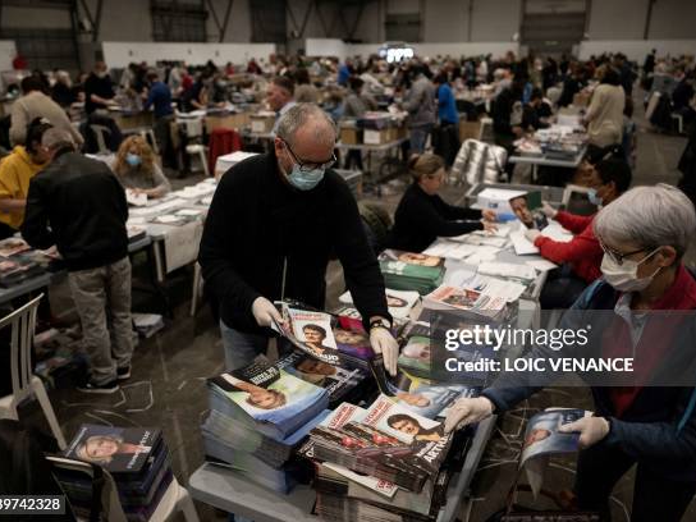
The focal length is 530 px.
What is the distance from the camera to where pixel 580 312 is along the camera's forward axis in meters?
1.63

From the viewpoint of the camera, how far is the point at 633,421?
59.3 inches

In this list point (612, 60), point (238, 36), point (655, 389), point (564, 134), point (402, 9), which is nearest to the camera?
point (655, 389)

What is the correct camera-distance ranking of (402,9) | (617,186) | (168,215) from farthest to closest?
1. (402,9)
2. (168,215)
3. (617,186)

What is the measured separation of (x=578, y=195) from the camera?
5623 millimetres

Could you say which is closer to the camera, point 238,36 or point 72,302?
point 72,302

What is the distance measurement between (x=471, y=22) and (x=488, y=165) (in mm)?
22743

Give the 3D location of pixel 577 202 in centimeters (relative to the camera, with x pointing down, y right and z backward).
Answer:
(-52, 206, -473)

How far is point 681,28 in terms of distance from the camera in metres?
21.6

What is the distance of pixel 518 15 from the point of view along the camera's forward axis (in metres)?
24.3

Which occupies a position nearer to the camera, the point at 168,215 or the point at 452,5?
the point at 168,215

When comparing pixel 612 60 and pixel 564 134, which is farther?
pixel 612 60

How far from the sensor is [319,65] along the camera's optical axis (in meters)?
16.5

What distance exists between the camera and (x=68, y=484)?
167 centimetres

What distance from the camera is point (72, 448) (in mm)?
1808

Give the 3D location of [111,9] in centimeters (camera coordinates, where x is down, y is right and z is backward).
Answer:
(-807, -757, -1728)

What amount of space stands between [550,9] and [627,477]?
2568 cm

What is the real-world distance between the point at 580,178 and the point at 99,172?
4.24 meters

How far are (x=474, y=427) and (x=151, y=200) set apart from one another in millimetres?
3916

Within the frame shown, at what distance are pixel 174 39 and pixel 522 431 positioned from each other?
20496 millimetres

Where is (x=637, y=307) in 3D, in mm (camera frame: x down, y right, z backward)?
(132, 821, -1491)

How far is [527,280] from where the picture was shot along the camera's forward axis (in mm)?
2825

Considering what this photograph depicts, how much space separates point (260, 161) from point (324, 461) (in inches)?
41.6
